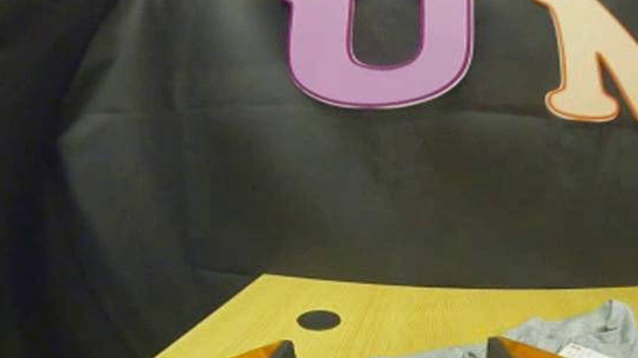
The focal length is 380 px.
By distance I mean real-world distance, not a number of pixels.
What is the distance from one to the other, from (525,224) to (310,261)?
0.329m

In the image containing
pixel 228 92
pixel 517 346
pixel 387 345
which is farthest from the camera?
pixel 228 92

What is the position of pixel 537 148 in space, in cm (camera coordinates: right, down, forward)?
(29.8, -5.4, 45.0)

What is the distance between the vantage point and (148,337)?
642 mm

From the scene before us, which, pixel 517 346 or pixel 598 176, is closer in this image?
pixel 517 346

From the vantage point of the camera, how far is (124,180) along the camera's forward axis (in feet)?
1.951

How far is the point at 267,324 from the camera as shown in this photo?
44.4 centimetres

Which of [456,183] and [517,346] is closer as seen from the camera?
[517,346]

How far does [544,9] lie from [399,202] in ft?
1.294

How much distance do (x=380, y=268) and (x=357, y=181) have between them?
0.152 m

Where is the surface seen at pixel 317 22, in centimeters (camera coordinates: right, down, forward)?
(-1.2, -25.5, 49.6)

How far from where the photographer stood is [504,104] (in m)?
0.453

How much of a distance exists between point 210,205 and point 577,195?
56.3 centimetres

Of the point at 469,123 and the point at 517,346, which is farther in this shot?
the point at 469,123

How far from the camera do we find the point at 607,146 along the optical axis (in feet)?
1.386

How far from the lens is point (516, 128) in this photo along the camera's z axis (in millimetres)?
454

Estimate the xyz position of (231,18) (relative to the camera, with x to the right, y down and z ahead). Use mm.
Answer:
(-148, -285, 528)

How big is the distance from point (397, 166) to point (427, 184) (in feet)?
0.169

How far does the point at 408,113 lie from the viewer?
48.7 centimetres

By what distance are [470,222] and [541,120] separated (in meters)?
0.195

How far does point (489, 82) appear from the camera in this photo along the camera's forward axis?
0.453 meters

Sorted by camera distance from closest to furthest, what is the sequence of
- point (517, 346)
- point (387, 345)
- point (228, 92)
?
point (517, 346) → point (387, 345) → point (228, 92)

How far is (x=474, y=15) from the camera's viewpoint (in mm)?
447
